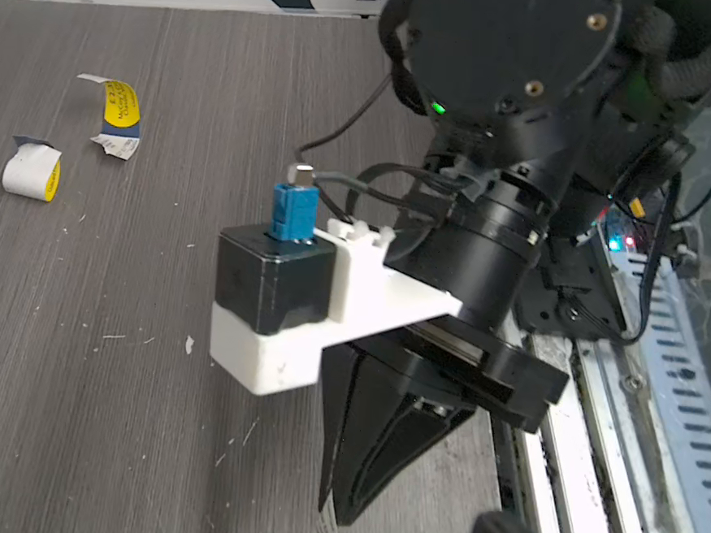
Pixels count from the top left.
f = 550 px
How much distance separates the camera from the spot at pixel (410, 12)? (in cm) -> 17.5 cm
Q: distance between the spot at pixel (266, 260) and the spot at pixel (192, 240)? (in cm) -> 29.0 cm
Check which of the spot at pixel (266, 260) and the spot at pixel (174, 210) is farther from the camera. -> the spot at pixel (174, 210)
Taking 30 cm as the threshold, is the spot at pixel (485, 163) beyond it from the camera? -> no
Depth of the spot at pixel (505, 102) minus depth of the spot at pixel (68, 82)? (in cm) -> -32.5 cm
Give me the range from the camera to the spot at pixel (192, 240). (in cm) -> 43.1 cm
